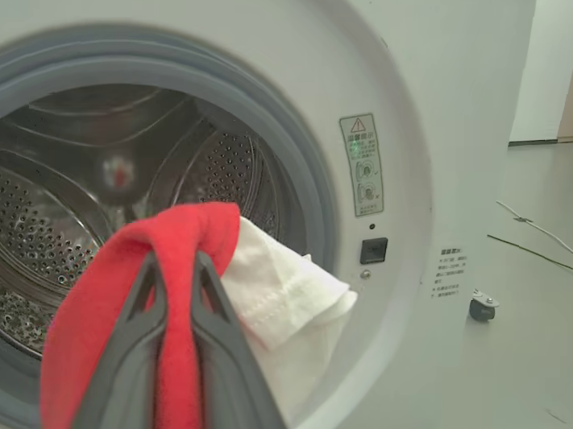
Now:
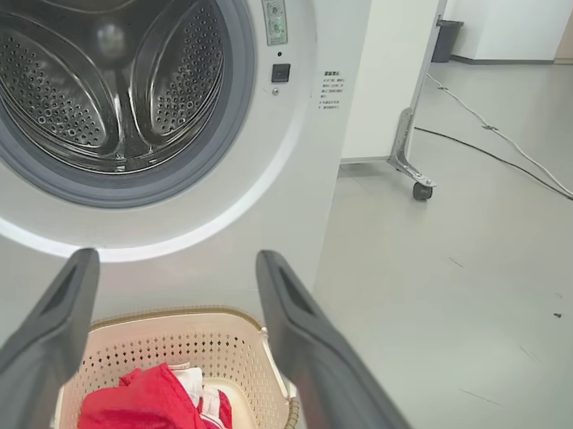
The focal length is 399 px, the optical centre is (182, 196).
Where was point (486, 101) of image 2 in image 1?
[506, 187]
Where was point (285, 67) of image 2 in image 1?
[380, 242]
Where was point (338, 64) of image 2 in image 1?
[459, 239]
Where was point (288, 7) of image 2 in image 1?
[385, 166]
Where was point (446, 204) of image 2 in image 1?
[514, 328]
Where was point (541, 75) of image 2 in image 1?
[546, 154]
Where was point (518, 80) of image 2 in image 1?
[529, 162]
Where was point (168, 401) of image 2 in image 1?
out of view
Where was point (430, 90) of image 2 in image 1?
hidden
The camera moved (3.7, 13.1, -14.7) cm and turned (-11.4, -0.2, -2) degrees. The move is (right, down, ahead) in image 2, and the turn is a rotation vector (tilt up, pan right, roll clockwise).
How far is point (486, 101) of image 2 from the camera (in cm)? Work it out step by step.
In image 1: (506, 187)
Lens distortion: too large to triangulate
Depth by eye ≈ 207.5 cm
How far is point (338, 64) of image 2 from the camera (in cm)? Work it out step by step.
In image 1: (459, 239)
Lens distortion: small
Corrected for the turn = (459, 239) rotated by (11.4, 0.2, 2) degrees = (460, 169)
Disparity in x = 460 - 338 = 122 px
Pixels from centre = 460 - 182 = 278 px
Depth = (focal length * move right - pixels from centre * move ahead) / disparity = (399 * 3.7 - 278 * (-14.7)) / 122 = (1476.3 - (-4086.6)) / 122 = 5562.9 / 122 = 45.6 cm
